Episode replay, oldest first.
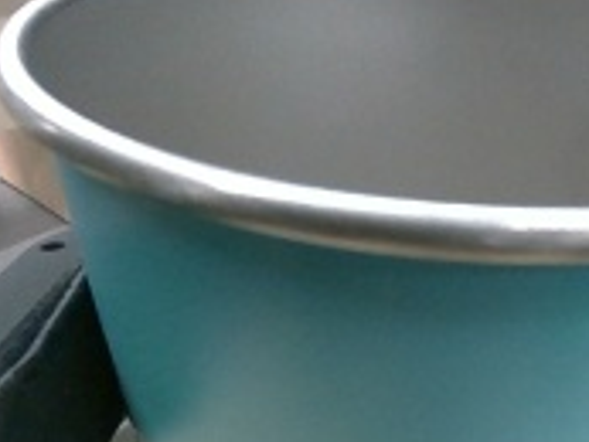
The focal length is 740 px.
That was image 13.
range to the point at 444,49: 123 mm
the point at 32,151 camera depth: 1949 mm
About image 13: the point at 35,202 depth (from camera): 2060 mm
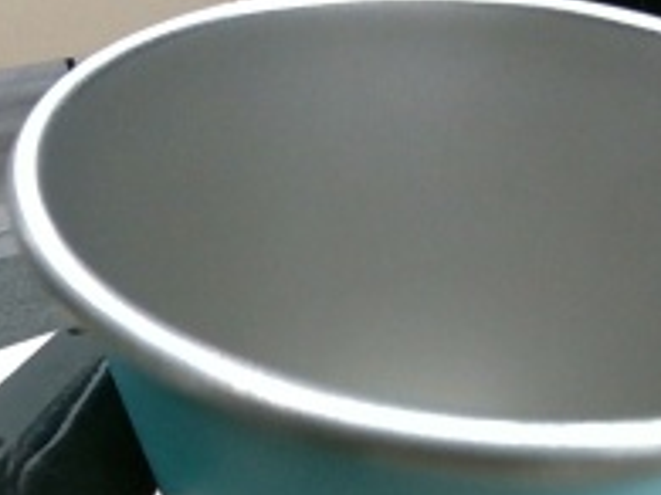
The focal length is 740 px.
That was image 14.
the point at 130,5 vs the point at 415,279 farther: the point at 130,5
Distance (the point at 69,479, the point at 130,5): 1469 mm
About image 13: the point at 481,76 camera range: 122 mm
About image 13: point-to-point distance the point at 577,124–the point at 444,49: 26 mm
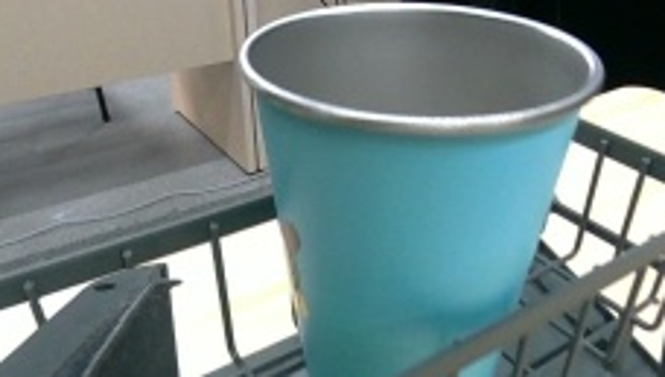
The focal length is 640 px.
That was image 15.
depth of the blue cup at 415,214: 136 mm
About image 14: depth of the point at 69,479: 75 mm
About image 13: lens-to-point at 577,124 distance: 111 mm
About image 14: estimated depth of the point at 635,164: 100 mm
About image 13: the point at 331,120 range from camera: 126 mm
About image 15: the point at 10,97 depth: 1430 mm
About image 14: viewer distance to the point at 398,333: 135 mm
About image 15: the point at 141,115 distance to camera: 2182 mm
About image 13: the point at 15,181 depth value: 2119 mm
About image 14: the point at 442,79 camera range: 113 mm
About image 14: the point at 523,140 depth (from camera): 114 mm
